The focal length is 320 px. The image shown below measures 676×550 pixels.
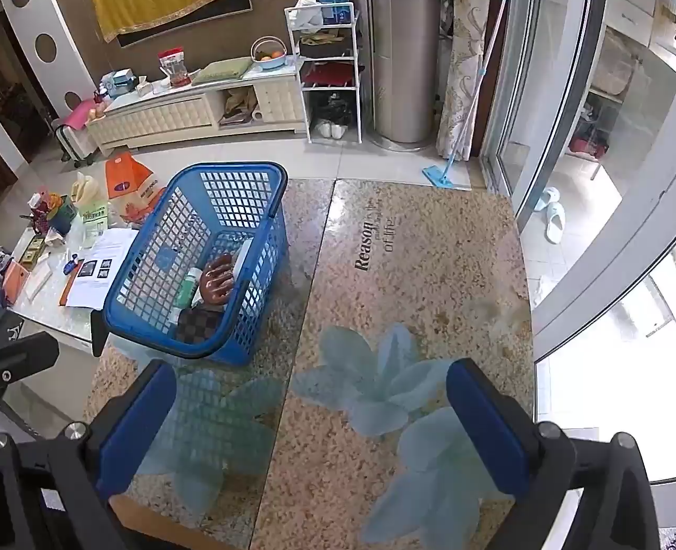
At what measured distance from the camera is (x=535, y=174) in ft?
3.25

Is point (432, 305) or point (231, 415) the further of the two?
point (432, 305)

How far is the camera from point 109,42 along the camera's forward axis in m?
1.42

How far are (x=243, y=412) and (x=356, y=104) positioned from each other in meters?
1.64

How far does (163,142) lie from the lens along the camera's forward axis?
1881 millimetres

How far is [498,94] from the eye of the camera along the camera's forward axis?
1.25 m

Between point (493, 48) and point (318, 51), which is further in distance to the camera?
point (318, 51)

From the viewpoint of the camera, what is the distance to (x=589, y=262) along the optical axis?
2.097 ft

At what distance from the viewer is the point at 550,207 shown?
138.0cm

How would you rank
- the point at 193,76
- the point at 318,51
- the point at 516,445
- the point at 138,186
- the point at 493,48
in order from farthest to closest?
1. the point at 193,76
2. the point at 318,51
3. the point at 493,48
4. the point at 138,186
5. the point at 516,445

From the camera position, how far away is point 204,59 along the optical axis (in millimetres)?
1630

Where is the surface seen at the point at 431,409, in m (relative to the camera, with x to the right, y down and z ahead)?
(0.114, 0.159, 0.351)

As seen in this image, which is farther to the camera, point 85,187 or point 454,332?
point 85,187

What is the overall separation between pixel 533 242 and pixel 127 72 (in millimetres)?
2747

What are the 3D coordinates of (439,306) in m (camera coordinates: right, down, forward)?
(0.137, 0.043, 0.418)

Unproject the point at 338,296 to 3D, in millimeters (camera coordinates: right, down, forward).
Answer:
(0, 29, 437)

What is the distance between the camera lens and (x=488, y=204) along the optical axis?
50.2 cm

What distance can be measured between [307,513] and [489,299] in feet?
1.18

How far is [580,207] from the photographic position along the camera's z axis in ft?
4.66

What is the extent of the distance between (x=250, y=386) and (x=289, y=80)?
161.8 cm

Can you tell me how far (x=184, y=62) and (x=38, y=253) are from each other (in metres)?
1.54

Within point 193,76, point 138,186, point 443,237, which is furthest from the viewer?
point 193,76

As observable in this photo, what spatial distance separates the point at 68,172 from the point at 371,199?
2861 millimetres
